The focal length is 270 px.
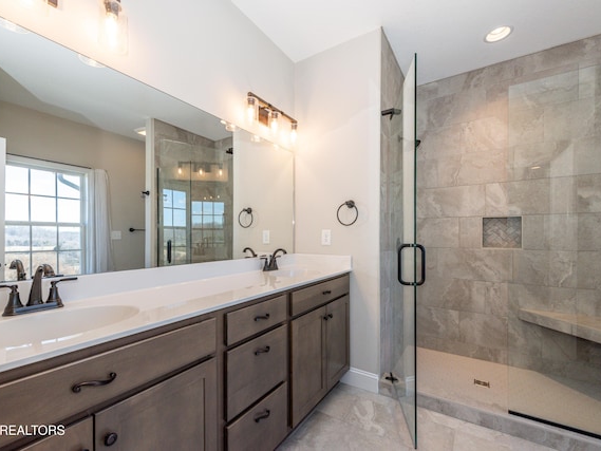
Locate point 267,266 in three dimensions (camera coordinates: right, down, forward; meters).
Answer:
(-0.25, 0.31, 2.11)

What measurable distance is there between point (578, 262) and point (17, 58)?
10.9 feet

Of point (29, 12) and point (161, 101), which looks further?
point (161, 101)

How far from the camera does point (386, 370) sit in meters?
2.11

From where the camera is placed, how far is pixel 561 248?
1984mm

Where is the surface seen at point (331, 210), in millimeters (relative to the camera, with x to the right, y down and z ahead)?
(255, -121, 2238)

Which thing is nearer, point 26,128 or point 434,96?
point 26,128

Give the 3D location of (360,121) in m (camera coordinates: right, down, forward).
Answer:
(0.47, -0.80, 2.11)

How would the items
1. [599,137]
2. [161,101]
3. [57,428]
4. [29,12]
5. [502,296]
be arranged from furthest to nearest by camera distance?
1. [502,296]
2. [599,137]
3. [161,101]
4. [29,12]
5. [57,428]

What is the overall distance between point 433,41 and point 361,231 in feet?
5.29

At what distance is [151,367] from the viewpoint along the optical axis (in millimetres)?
852

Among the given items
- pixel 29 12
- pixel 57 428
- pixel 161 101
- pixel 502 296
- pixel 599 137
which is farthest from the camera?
pixel 502 296

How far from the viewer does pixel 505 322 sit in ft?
7.63

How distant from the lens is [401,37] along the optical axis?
2128mm

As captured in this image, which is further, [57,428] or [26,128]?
[26,128]

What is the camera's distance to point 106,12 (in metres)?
1.20

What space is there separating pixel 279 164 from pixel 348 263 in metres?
1.01

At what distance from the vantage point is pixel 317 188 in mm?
2311

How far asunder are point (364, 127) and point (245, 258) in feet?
4.39

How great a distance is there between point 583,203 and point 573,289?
0.63m

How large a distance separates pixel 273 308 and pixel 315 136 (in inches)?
61.1

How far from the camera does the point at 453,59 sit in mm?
2353

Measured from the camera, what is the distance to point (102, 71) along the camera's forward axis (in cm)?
125
